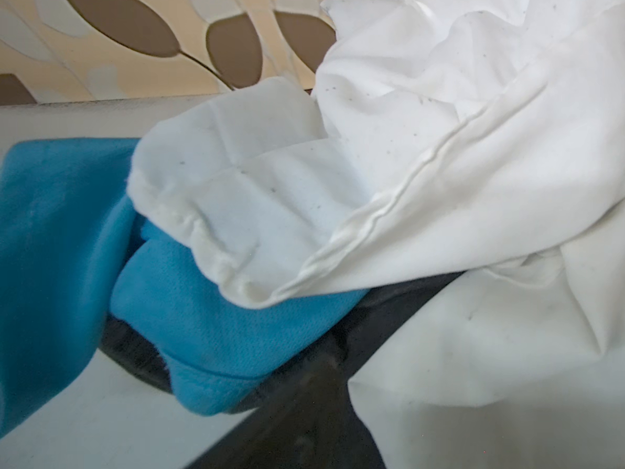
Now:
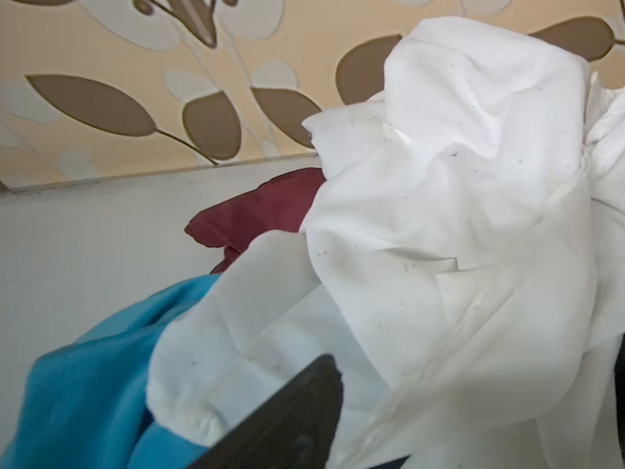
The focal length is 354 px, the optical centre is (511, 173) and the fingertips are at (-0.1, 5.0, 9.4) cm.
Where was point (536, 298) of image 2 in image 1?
[574, 98]
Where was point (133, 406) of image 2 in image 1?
[120, 227]
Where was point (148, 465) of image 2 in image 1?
[131, 284]
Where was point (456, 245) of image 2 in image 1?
[478, 86]
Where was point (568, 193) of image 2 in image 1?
[612, 7]
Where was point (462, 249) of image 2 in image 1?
[484, 86]
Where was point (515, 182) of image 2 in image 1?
[547, 29]
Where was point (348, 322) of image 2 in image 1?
[354, 163]
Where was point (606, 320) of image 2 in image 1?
out of view
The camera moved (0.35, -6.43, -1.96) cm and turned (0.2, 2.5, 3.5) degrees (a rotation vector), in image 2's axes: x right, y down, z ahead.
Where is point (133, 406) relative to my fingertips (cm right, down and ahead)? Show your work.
In image 1: (120, 227)
Lens distortion: small, but non-square pixels can throw off triangulation
Depth by eye ≈ 15.1 cm
Right of the camera ≈ -16.2 cm
Down from the camera ≈ 9.3 cm
From the fingertips = (right, down, depth) - fingertips = (-16.2, 9.3, 15.1) - (-0.1, 5.0, 9.4) = (-16.1, 4.3, 5.7) cm
Between the fingers? no
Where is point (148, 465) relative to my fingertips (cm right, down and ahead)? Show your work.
In image 1: (131, 284)
Lens distortion: small, but non-square pixels can throw off triangulation
Depth by eye ≈ 15.1 cm
Right of the camera ≈ -15.5 cm
Down from the camera ≈ 11.7 cm
From the fingertips = (right, down, depth) - fingertips = (-15.5, 11.7, 15.1) - (-0.1, 5.0, 9.4) = (-15.4, 6.7, 5.7) cm
Between the fingers? no
